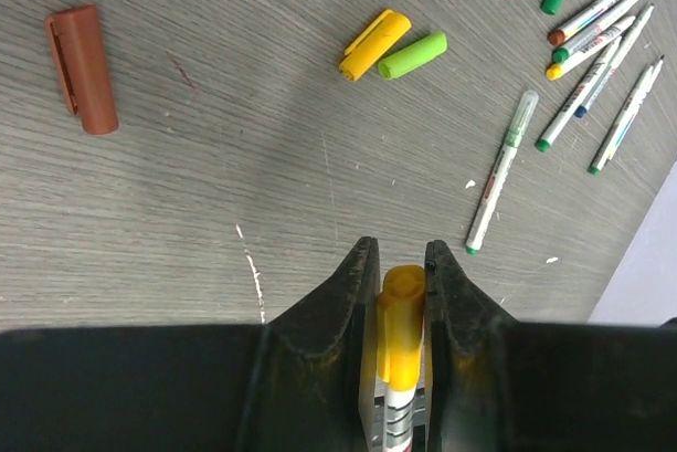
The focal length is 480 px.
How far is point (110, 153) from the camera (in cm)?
17.7
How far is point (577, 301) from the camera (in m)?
0.68
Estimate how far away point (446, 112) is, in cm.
30.4
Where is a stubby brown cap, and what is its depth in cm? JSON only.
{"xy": [72, 25], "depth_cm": 14.6}
